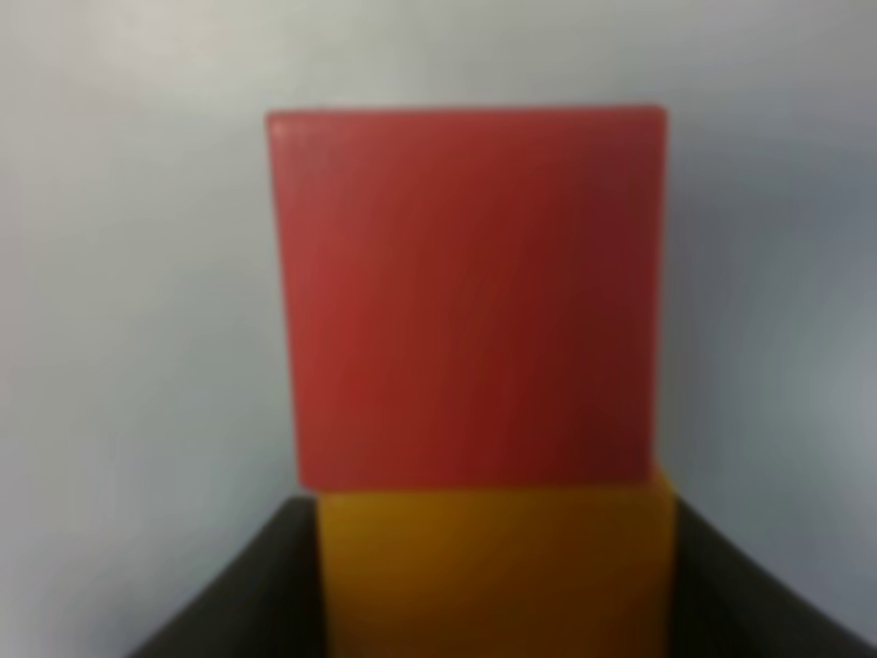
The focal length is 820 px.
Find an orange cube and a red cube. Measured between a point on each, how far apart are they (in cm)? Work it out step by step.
Orange cube: at (495, 569), depth: about 10.0 cm
Red cube: at (467, 294), depth: about 8.8 cm
Offset in the image plane: about 3.3 cm
Depth offset = 10.0 - 8.8 = 1.2 cm
Distance = sqrt(offset in the image plane^2 + depth offset^2) = sqrt(3.3^2 + 1.2^2) = 3.5 cm
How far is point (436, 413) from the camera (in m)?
0.093
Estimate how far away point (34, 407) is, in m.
0.119
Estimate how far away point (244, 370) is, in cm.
11.9
